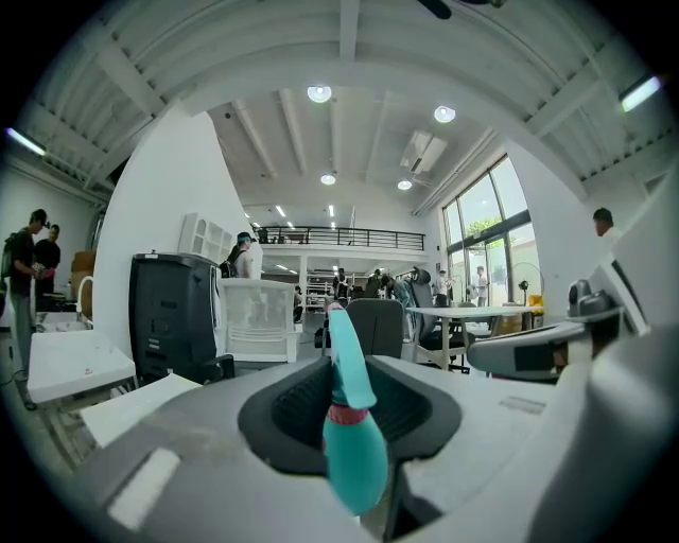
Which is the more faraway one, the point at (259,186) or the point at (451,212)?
point at (259,186)

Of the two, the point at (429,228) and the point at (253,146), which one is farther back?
point at (429,228)

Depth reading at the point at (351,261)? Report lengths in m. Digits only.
5.85

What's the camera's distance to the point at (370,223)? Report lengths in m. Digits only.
5.66

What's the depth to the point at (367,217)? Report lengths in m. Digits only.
5.68

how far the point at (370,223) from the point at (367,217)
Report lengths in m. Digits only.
0.24

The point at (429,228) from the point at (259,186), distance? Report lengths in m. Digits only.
6.88

